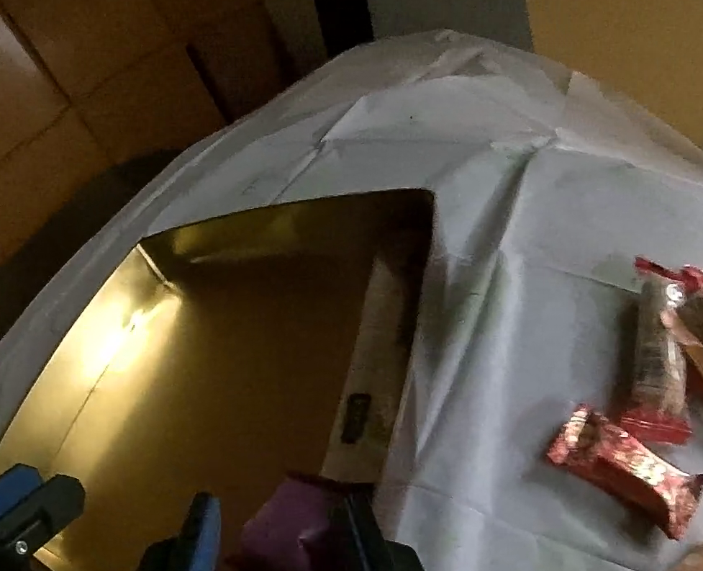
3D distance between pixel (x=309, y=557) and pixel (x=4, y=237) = 965 mm
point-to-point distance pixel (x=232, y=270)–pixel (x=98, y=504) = 215 mm
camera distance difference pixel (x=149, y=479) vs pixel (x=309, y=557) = 83 mm
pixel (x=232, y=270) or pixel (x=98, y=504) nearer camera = Pixel (x=98, y=504)
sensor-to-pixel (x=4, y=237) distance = 742 mm
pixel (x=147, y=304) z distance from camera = 375 mm
